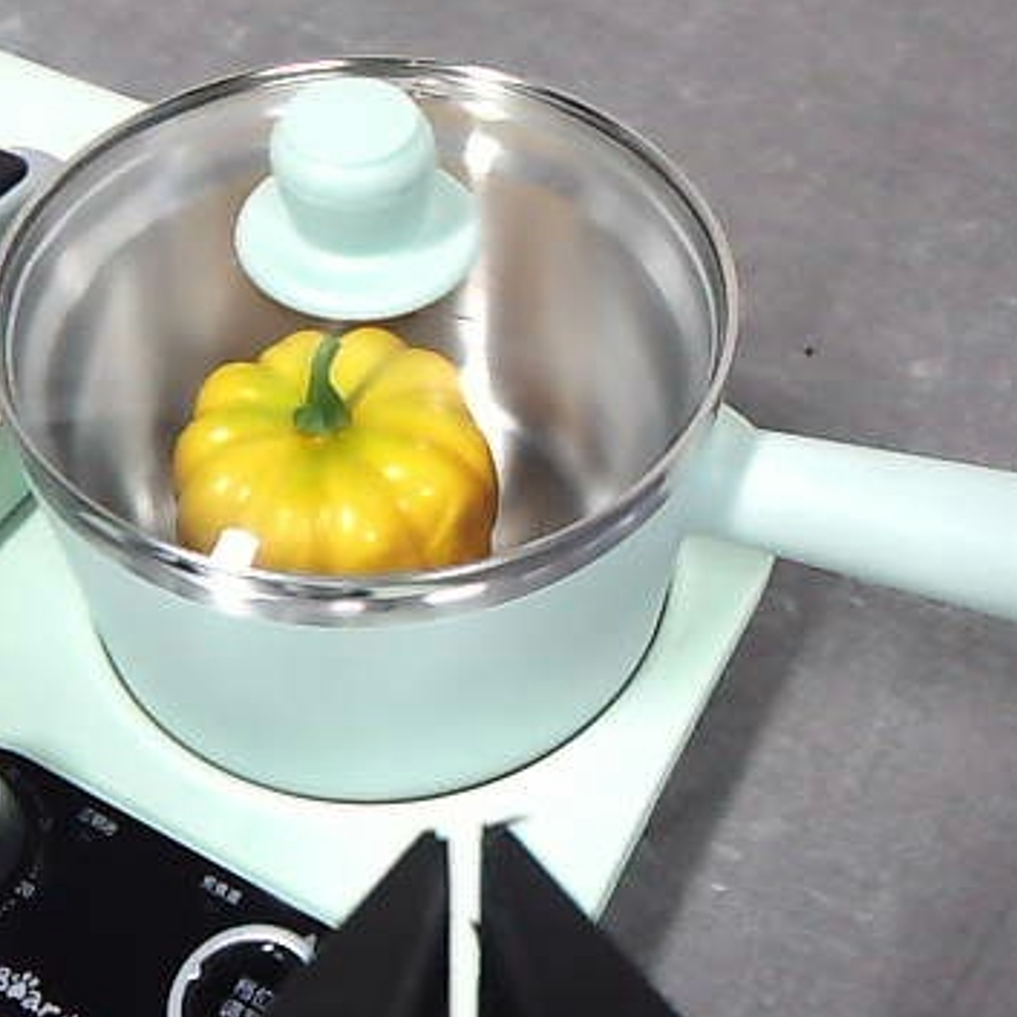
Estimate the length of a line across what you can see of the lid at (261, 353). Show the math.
Real span ≈ 15.5 cm
Edge pixels: (1, 392), (733, 283)
Span in the image = sqrt((733 - 1)^2 + (392 - 283)^2) = 740 px
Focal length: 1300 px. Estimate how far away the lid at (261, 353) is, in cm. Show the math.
Distance = focal length * real span / span in the image = 1300 * 15.5 / 740 = 27.2 cm
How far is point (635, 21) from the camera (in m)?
0.59
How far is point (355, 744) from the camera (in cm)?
28.1
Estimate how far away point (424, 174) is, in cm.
25.2
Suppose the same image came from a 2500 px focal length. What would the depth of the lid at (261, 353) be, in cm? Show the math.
Distance = focal length * real span / span in the image = 2500 * 15.5 / 740 = 52.4 cm
